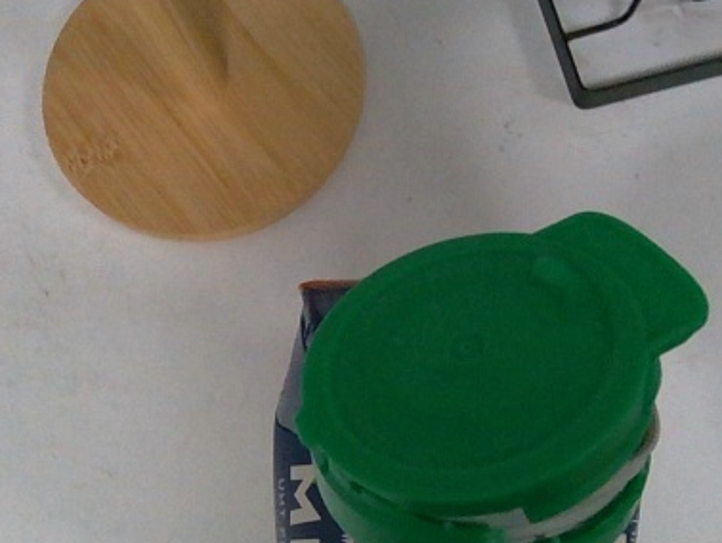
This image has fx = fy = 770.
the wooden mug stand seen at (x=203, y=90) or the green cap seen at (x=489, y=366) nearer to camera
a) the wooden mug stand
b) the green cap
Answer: b) the green cap
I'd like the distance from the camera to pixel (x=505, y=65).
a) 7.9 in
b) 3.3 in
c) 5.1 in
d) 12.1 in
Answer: d) 12.1 in
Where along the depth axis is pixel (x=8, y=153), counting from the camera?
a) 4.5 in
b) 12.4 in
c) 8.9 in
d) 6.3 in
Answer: b) 12.4 in
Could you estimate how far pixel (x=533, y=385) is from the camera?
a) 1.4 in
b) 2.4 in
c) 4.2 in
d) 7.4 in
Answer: b) 2.4 in
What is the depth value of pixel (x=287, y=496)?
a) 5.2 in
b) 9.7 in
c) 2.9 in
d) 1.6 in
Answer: a) 5.2 in
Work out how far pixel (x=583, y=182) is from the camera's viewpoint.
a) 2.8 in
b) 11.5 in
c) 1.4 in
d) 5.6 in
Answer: b) 11.5 in
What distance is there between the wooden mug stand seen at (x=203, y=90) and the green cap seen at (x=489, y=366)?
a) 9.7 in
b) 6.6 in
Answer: a) 9.7 in
